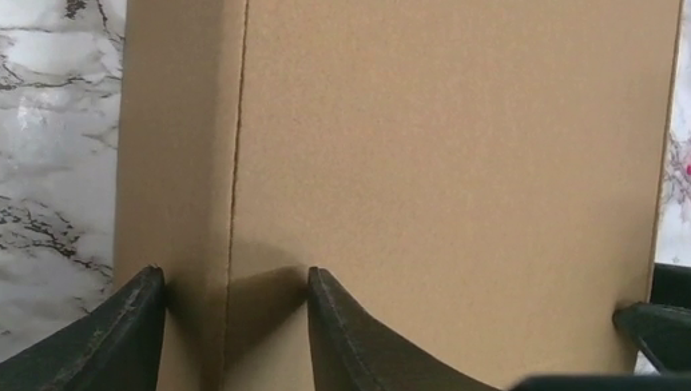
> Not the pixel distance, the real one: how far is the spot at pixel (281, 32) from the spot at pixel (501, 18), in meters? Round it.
0.09 meters.
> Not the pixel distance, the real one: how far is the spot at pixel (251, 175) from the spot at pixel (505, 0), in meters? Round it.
0.12 meters.
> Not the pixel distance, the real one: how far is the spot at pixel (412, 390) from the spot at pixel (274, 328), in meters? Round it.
0.08 meters.
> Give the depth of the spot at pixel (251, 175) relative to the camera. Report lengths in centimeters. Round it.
14 centimeters.
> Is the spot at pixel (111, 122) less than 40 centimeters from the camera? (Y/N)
Y.
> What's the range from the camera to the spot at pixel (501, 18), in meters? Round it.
0.20 meters.
